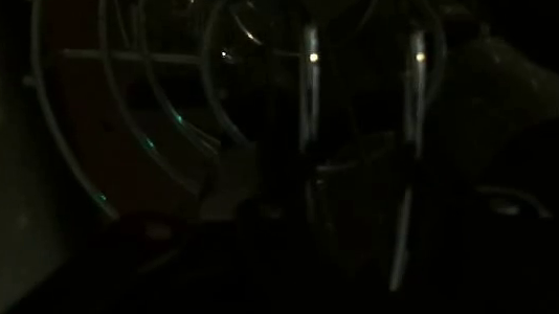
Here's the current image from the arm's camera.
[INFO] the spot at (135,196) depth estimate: 0.436 m
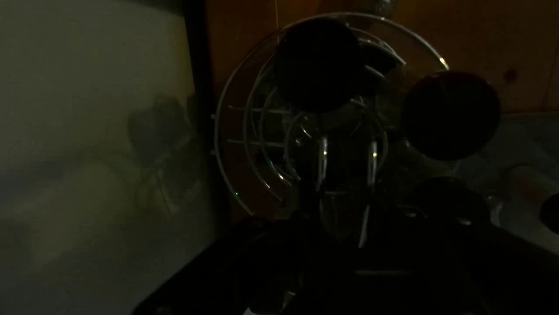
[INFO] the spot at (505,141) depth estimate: 0.388 m
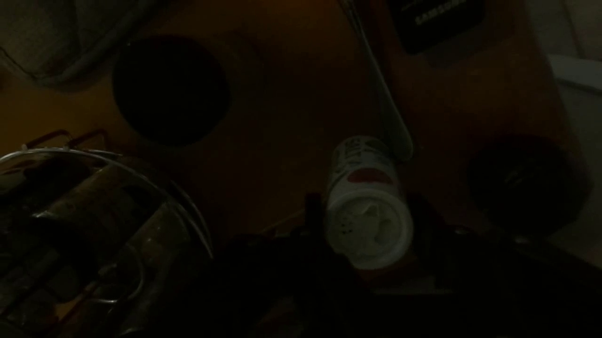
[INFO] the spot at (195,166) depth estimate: 0.257 m
